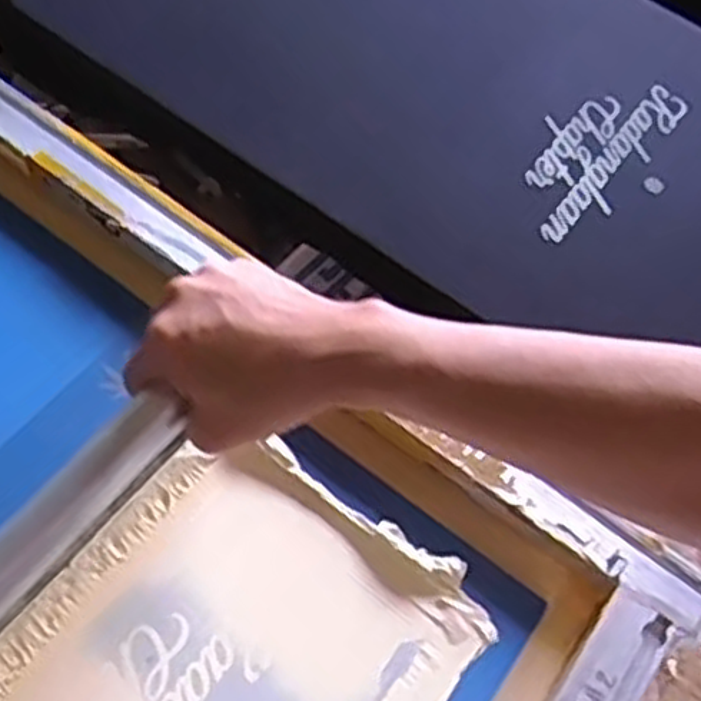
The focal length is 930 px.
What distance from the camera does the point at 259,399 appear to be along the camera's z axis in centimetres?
43.7

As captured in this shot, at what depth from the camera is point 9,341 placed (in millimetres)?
609

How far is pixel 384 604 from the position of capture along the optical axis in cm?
55.7

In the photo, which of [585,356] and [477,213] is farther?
[477,213]

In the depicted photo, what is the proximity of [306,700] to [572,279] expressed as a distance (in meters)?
0.362

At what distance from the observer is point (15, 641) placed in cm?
51.7

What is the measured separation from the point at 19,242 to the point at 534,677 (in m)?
0.443

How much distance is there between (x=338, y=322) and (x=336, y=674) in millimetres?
218

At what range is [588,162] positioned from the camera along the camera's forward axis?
2.488 ft

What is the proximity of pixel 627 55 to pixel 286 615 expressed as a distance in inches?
22.31

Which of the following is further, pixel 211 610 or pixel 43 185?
pixel 43 185

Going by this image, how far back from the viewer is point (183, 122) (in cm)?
73.9

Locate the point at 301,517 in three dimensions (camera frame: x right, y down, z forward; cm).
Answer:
(-3.0, 10.1, 57.5)

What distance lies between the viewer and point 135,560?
0.551m

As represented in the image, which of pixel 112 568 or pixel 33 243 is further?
pixel 33 243

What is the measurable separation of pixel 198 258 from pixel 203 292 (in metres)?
0.191

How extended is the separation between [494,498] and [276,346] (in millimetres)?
213

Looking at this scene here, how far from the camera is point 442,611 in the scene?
0.560 metres

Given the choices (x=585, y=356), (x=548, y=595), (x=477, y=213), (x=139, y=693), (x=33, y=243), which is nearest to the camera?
(x=585, y=356)

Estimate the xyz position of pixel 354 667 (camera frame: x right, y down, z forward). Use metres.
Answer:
(0.002, 0.179, 0.539)

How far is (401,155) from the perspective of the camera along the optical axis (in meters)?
0.733

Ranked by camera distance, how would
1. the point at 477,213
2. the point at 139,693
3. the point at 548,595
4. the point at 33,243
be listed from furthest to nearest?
the point at 477,213 → the point at 33,243 → the point at 548,595 → the point at 139,693

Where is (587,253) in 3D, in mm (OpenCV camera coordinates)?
(182, -75, 712)
